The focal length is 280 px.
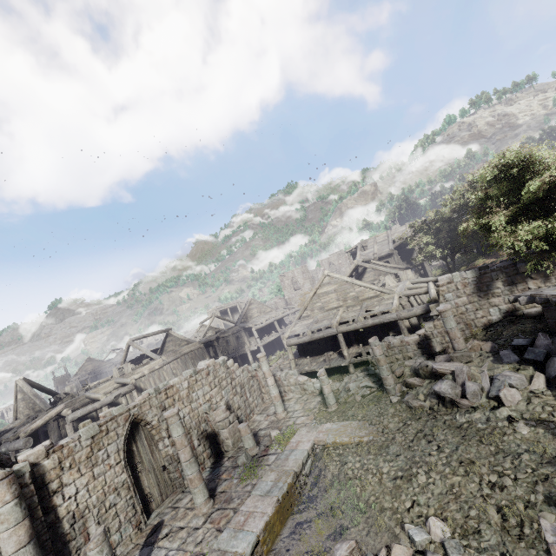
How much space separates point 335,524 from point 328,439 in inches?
150

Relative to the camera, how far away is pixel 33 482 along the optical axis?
9.02m

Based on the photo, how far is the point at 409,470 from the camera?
29.5ft

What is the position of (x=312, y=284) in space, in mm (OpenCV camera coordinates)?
(6777, 1287, 54906)

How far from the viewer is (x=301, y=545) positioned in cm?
820

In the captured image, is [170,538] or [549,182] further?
[549,182]

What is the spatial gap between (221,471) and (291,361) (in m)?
9.71

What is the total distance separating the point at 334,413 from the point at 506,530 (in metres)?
8.79

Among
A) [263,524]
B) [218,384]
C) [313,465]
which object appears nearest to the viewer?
[263,524]

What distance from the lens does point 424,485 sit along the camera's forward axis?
8273 mm

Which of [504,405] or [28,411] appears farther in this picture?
[28,411]

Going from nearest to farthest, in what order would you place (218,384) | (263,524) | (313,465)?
(263,524) → (313,465) → (218,384)

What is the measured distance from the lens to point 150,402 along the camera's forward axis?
13125mm

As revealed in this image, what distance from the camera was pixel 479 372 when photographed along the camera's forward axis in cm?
1069

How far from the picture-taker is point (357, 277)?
34.8 m

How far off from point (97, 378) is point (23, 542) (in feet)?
215

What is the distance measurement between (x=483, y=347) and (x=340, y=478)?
814 cm

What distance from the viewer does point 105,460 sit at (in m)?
10.8

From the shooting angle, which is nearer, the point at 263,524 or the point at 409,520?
the point at 409,520

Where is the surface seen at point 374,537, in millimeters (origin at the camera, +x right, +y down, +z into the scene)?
(2645, 7080, 7590)

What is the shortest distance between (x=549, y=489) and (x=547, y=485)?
11 cm

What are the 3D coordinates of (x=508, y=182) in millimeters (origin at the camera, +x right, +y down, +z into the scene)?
(11849, -4887, 14281)

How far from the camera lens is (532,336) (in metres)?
11.5
